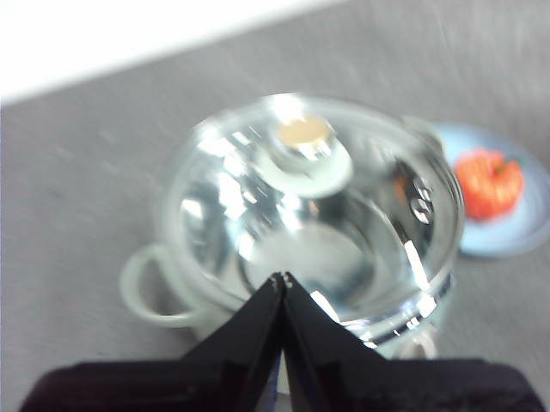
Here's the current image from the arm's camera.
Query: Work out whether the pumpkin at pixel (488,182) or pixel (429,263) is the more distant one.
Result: pumpkin at pixel (488,182)
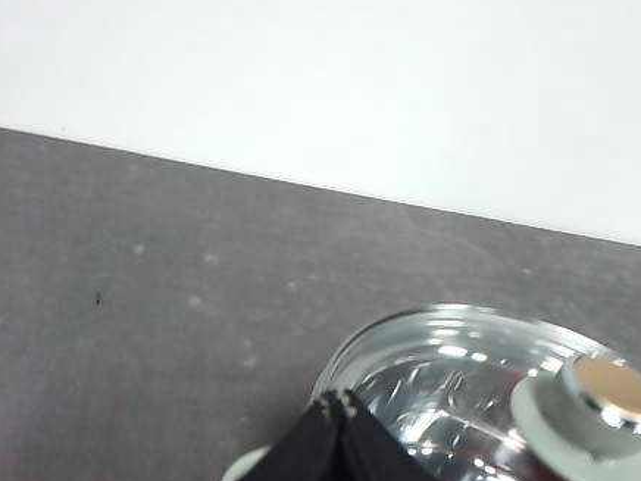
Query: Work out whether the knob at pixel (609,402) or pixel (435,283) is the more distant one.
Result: pixel (435,283)
